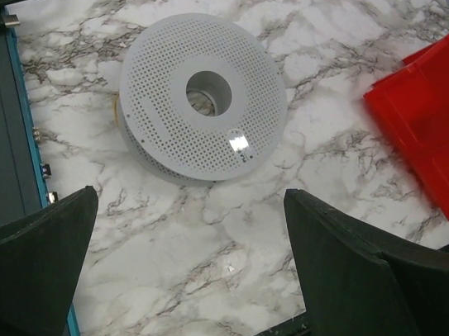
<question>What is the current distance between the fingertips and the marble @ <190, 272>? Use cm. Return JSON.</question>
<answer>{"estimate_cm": 27.0}</answer>
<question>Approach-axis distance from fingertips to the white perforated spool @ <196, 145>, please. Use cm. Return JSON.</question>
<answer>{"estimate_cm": 15.4}</answer>
